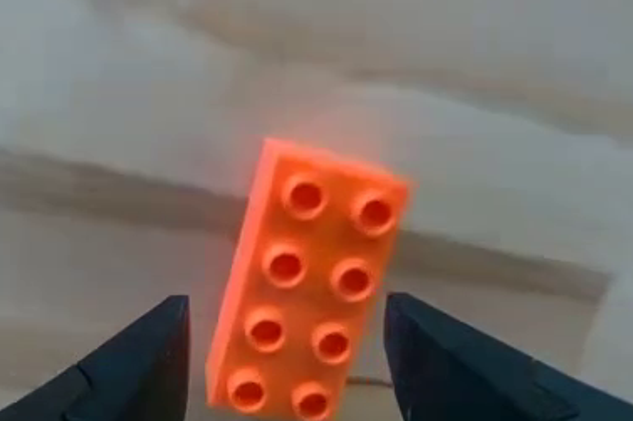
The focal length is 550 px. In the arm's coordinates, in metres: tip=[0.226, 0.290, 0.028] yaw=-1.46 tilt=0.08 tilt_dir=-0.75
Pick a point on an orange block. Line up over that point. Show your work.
Orange block: at (308, 274)
Spot straight below the gripper: (284, 284)
Error right in the picture ≈ 0.005 m
Error up in the picture ≈ 0.001 m
Picture right, in the arm's axes = (cos(yaw), sin(yaw)) = (cos(-1.46), sin(-1.46)) = (0.111, -0.994)
Picture up, in the arm's axes = (-sin(yaw), cos(yaw)) = (0.994, 0.111)
Move = error right × picture right + error up × picture up = 0.005 × (0.111, -0.994) + 0.001 × (0.994, 0.111) = (0.002, -0.005) m
New position = tip + move = (0.226, 0.290) + (0.002, -0.005) = (0.228, 0.285) m
Distance to move = √(0.002² + (-0.005)²) = 0.005 m
Lined up to begin with (within 0.02 m)? 0.005 < 0.02, so yes
